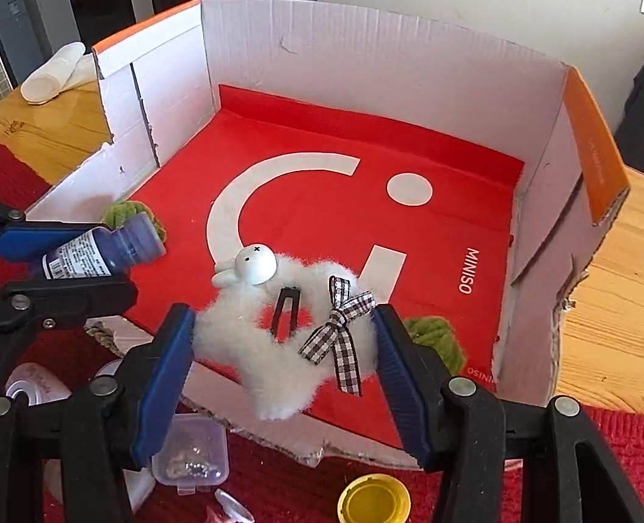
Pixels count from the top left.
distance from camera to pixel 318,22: 23.6 centimeters
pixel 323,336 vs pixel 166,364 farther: Pixel 323,336
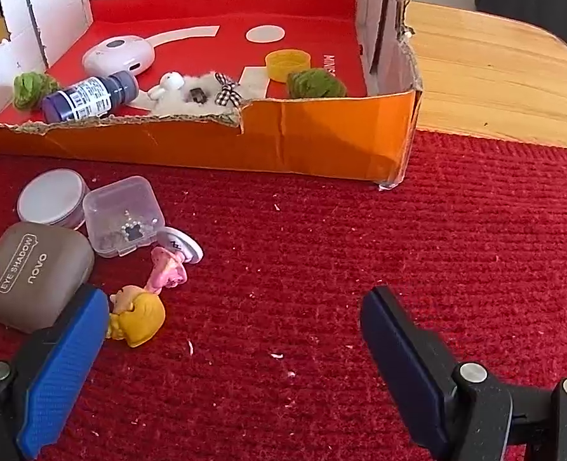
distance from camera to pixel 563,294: 15.5 centimeters
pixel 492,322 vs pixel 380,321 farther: Pixel 492,322
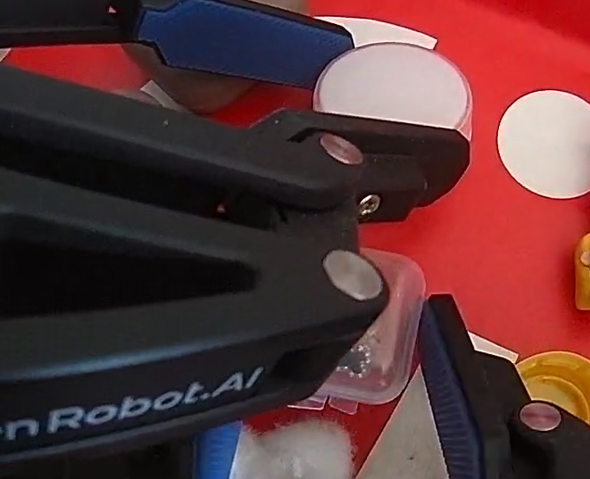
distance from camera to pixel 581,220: 12.2 centimeters
